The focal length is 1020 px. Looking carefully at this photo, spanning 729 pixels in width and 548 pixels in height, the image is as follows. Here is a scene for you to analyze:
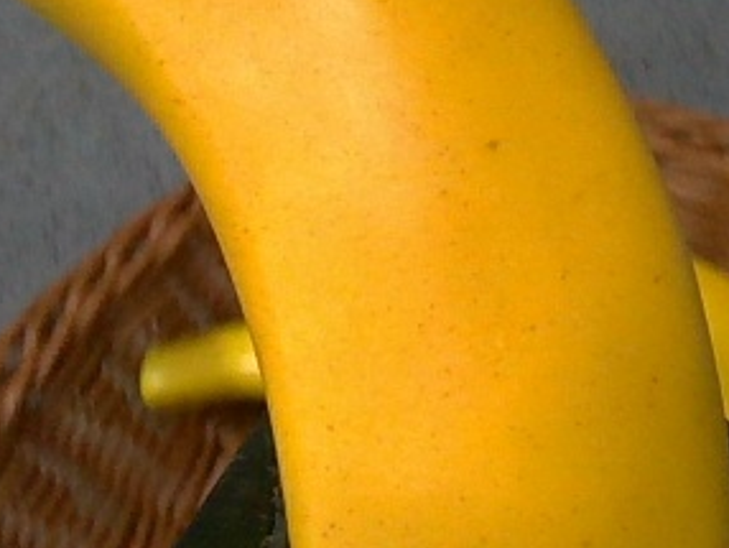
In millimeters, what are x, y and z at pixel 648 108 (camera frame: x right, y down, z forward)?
(72, -42, 256)

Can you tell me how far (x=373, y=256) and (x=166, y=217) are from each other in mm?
196

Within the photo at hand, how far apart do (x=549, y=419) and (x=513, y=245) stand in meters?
0.011

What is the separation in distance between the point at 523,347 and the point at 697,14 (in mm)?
341

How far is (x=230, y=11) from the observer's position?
7.0 centimetres

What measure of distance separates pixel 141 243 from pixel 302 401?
193mm

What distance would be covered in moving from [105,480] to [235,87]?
0.670ft

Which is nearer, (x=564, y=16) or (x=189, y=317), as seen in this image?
(x=564, y=16)

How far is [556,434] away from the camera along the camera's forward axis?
0.066 m

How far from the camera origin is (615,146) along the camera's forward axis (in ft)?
0.235

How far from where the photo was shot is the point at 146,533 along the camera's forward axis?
10.33 inches

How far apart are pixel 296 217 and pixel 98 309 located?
18.7 centimetres

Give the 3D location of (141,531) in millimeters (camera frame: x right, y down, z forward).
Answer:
(-56, 64, 261)

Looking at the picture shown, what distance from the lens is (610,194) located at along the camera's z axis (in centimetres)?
7.0

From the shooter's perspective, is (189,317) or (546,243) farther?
(189,317)

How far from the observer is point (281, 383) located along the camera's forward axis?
73 millimetres

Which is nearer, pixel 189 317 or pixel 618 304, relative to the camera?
pixel 618 304

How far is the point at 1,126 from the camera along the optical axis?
0.373 metres

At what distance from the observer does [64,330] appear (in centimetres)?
24.3

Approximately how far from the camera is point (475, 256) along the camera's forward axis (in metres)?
0.067

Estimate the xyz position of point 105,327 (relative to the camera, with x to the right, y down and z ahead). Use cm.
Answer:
(-6.3, 1.3, 25.1)
